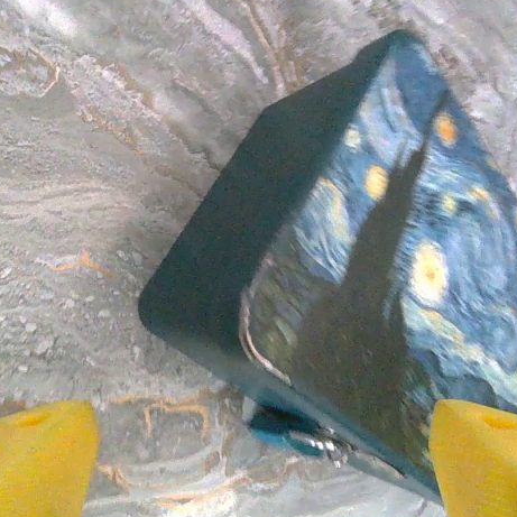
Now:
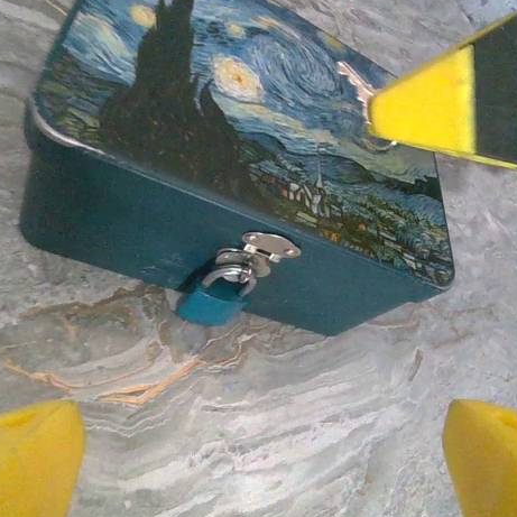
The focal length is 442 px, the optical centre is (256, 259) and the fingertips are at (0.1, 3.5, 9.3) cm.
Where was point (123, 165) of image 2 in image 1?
[301, 393]
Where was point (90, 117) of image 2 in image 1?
[290, 330]
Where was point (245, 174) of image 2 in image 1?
[397, 404]
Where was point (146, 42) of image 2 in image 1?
[367, 222]
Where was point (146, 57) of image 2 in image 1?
[361, 246]
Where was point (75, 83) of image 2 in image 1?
[290, 282]
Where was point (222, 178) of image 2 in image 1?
[378, 411]
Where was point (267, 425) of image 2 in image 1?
out of view
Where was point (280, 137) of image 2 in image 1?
[440, 355]
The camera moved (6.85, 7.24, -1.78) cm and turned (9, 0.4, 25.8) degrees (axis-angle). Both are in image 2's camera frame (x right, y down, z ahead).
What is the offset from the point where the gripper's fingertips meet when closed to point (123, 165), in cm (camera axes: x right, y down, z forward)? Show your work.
Same point in image 1: (301, 393)
Lens distortion: small
Without the rotation = (301, 393) rotated by (-9, -0.4, -25.8) degrees = (373, 435)
Disparity in y = 435 - 165 = 270 px
Pixels from centre = 435 - 259 = 176 px
Depth = (focal length × move down - pixels from centre × move ahead) / disparity = (442 × 7.24 - 176 × (-1.78)) / 270 = (3200.08 - (-313.28)) / 270 = 3513.36 / 270 = 13.0 cm
Right of the camera = (x - centre x) × depth / focal length = (123 - 256) × 13.0 / 442 = -3.9 cm
Down from the camera = (y - centre y) × depth / focal length = (165 - 259) × 13.0 / 442 = -2.8 cm
From the fingertips = (right, down, depth) - fingertips = (-3.9, -2.8, 13.0) - (0.1, 3.5, 9.3) = (-4.0, -6.3, 3.7) cm
Between the fingers? no
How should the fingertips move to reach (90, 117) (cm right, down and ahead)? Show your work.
Same point in image 1: (290, 330)
Lens distortion: small
Without the rotation = (290, 330) rotated by (-9, -0.4, -25.8) degrees = (332, 379)
Disparity in y = 379 - 117 = 262 px
Pixels from centre = 379 - 259 = 120 px
Depth = (focal length × move down - pixels from centre × move ahead) / disparity = (442 × 7.24 - 120 × (-1.78)) / 262 = (3200.08 - (-213.6)) / 262 = 3413.68 / 262 = 13.0 cm
Right of the camera = (x - centre x) × depth / focal length = (90 - 256) × 13.0 / 442 = -4.9 cm
Down from the camera = (y - centre y) × depth / focal length = (117 - 259) × 13.0 / 442 = -4.2 cm
From the fingertips = (right, down, depth) - fingertips = (-4.9, -4.2, 13.0) - (0.1, 3.5, 9.3) = (-5.0, -7.7, 3.7) cm
Between the fingers? no
